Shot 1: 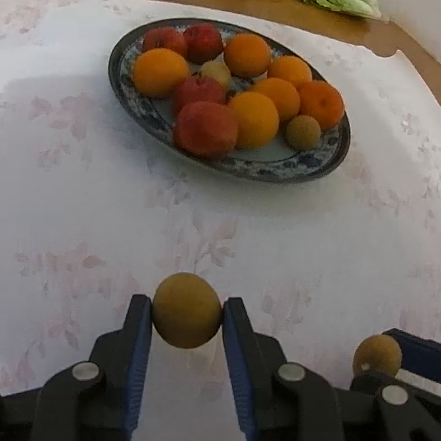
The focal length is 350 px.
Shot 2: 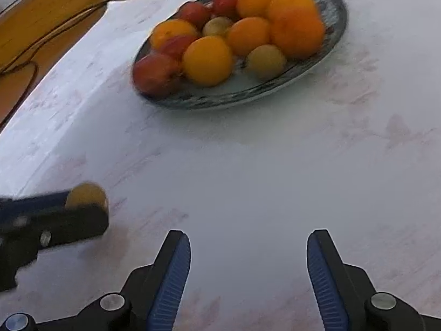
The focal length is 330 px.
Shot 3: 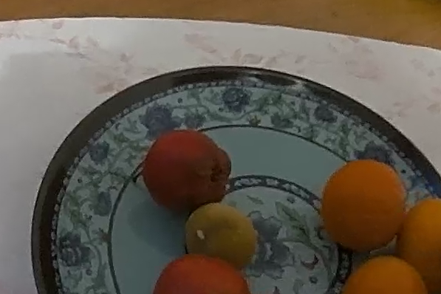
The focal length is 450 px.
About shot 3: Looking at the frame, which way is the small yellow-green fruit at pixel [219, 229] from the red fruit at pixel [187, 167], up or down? down
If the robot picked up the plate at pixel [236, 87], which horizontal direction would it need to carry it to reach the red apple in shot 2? left
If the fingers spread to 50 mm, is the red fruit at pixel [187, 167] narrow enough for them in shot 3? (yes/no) yes
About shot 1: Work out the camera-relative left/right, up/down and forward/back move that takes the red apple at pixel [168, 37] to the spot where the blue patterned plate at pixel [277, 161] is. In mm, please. right 68 mm, down 86 mm, back 2 mm
